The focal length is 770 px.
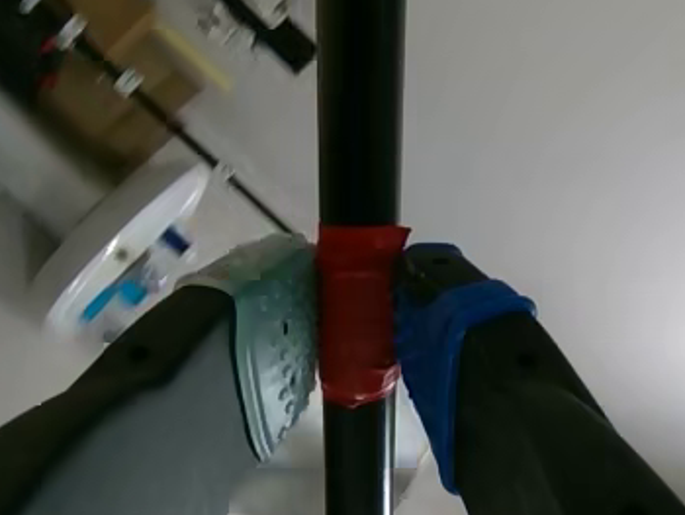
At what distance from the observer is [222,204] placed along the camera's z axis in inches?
99.58

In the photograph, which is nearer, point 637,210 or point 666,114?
point 666,114

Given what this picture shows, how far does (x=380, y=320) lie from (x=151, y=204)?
195.5cm

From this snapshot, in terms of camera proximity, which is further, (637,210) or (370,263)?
(637,210)

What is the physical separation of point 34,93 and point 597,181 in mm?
1454

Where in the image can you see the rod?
(355,14)

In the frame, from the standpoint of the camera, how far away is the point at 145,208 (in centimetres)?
200.3

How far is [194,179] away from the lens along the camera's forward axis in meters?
2.108

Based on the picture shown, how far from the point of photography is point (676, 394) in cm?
195.8

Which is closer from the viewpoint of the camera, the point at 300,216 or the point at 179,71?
the point at 179,71

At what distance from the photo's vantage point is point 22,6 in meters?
1.574

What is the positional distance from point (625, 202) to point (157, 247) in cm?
139.5

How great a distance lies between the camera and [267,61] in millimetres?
1986

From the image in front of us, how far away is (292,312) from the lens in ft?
0.389

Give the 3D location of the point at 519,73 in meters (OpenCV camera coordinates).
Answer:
(0.352, -0.366, 1.489)

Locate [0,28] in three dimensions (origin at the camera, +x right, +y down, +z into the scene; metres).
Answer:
(-0.819, -0.554, 1.926)

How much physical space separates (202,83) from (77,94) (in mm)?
337

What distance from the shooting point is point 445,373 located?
0.329 ft
